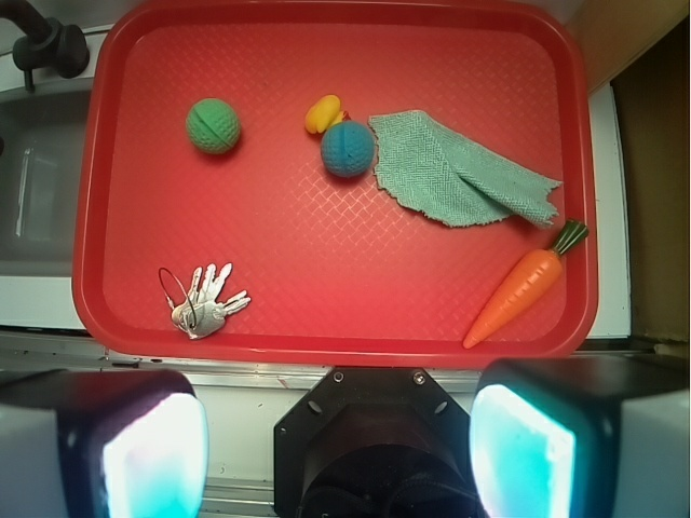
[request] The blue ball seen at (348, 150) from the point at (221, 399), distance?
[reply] 22.1 centimeters
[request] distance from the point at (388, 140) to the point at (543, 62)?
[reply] 16.2 centimeters
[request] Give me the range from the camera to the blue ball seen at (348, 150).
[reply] 26.1 centimeters
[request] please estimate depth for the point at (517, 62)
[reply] 29.8 centimeters
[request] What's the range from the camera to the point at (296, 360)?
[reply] 27.0 centimeters
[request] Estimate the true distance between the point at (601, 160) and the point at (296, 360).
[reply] 31.0 centimeters
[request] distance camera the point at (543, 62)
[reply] 29.7 centimeters
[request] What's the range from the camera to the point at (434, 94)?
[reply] 29.8 centimeters
